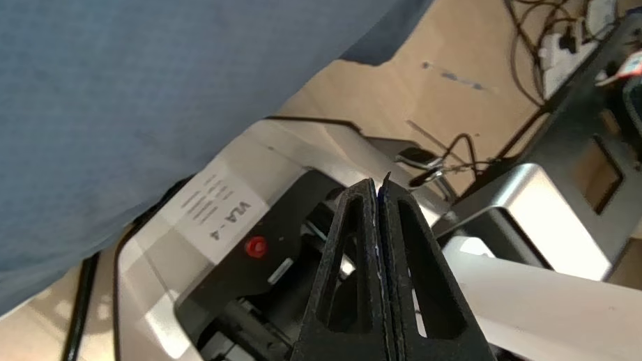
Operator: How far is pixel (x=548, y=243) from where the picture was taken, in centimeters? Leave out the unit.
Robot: 37.5
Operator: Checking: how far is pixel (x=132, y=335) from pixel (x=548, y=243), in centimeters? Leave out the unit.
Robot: 46.6
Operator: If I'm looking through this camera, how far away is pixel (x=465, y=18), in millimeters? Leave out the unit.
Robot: 1010
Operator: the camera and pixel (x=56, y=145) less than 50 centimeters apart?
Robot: yes
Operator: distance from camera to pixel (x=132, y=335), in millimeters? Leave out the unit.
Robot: 534
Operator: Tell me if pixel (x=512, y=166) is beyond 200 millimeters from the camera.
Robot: yes
